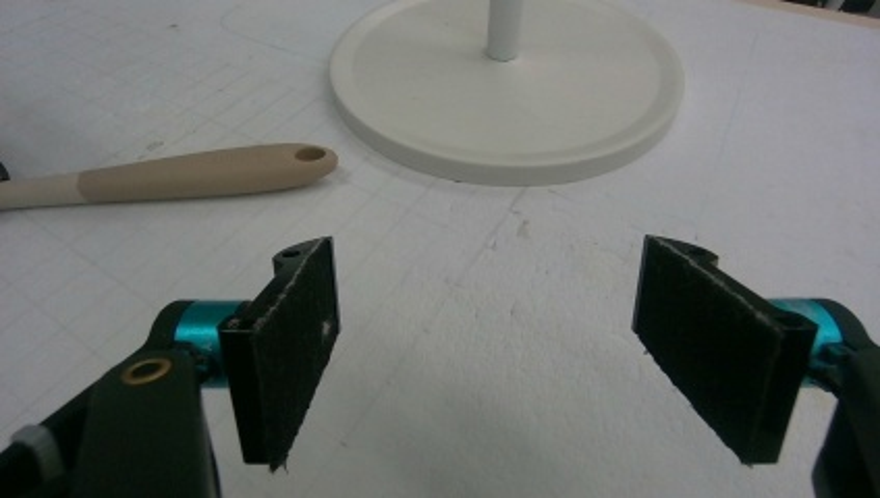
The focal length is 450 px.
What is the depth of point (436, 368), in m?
0.157
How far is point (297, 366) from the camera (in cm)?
8.2
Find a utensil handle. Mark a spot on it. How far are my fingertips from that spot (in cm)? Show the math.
Where the fingertips would meet: pixel (475, 274), depth ≈ 11.2 cm
Utensil handle: pixel (196, 175), depth ≈ 20.4 cm
Ahead = object depth − fingertip depth = 20.4 − 11.2 = 9.2 cm
Right of the fingertips ≈ -11.9 cm
Down from the fingertips ≈ -4.0 cm
Straight-line distance = √(ahead² + right² + down²) = √(9.2² + (-11.9)² + (-4.0)²) = 15.6 cm
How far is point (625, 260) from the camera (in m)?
0.184
